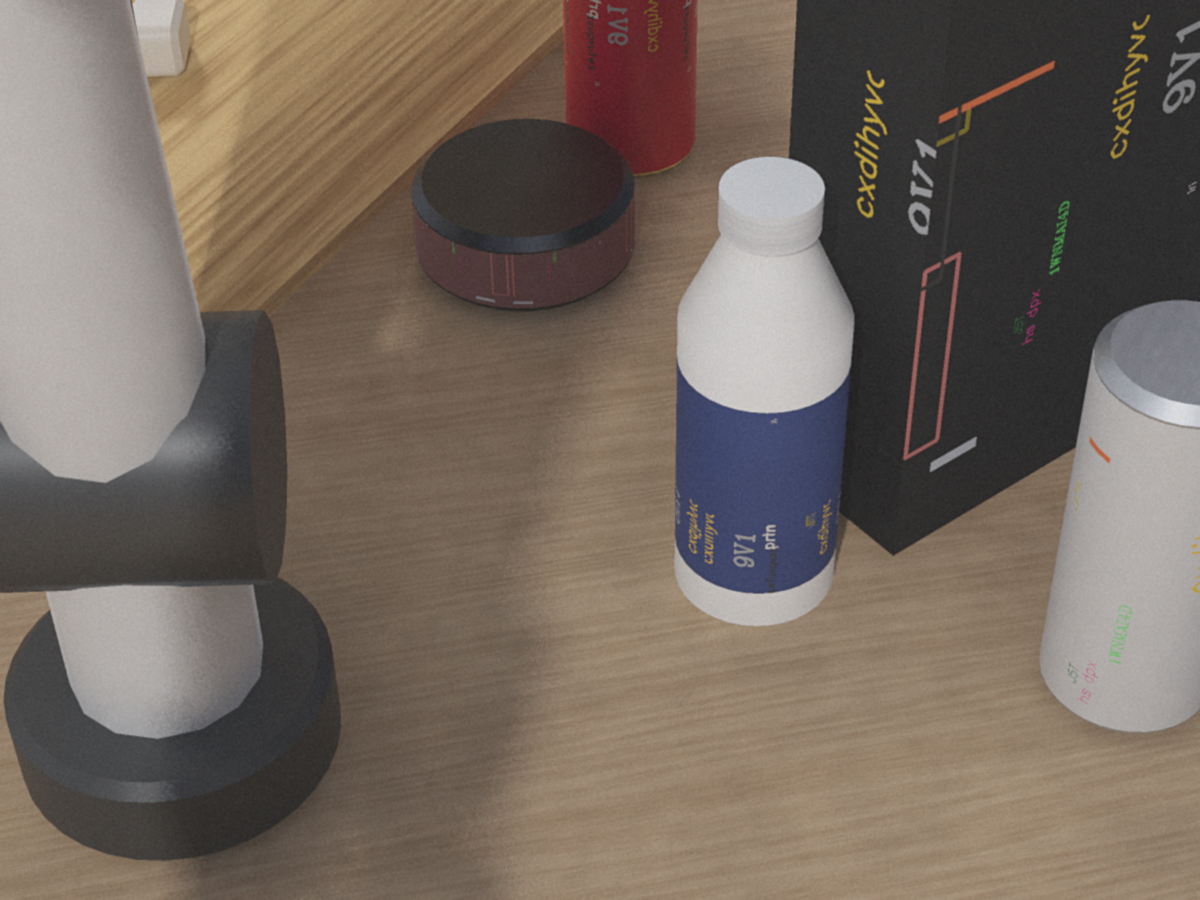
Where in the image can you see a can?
[1132,532]

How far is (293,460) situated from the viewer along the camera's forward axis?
0.782m

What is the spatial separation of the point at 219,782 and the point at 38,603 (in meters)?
0.131

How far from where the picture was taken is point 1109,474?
24.45 inches

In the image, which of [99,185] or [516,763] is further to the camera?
[516,763]

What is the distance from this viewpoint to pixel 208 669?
63.4cm

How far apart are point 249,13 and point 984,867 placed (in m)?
0.532

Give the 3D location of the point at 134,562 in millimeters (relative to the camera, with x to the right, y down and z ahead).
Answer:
(-122, 30, 585)

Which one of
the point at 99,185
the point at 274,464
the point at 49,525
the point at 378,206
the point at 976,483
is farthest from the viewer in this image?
the point at 378,206

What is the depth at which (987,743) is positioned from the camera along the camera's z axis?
0.683 metres

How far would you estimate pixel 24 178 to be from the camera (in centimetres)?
48.7

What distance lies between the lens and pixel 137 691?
63.1 centimetres

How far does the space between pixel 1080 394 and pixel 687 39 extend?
0.220 m

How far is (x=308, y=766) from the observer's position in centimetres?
66.0

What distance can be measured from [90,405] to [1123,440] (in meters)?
0.276

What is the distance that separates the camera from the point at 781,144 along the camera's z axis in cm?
91.9

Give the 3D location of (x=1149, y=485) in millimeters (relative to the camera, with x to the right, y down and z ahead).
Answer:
(151, 10, 613)

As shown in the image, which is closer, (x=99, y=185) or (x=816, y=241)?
(x=99, y=185)
